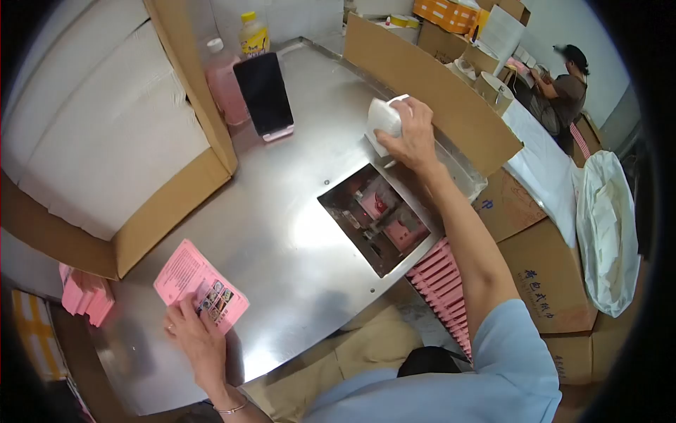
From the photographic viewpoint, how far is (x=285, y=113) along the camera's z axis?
41.0 centimetres

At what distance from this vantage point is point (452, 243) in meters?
0.305

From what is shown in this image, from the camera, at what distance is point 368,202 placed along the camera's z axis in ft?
1.764

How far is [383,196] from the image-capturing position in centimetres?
48.2

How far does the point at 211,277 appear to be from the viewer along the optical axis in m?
0.311

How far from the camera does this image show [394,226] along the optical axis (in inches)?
19.72

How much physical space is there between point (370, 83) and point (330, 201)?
1.050 feet

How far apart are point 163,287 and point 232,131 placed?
35.9 centimetres

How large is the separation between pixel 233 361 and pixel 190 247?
0.696ft

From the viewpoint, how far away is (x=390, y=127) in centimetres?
34.5

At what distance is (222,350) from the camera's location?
0.232 metres

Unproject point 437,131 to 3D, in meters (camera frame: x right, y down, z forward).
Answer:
(0.254, -0.164, 0.414)

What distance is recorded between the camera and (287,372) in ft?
1.265

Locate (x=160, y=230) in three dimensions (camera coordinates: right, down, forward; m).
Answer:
(-0.324, 0.049, 0.341)

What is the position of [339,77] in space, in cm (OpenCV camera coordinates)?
(4.1, -32.8, 48.3)
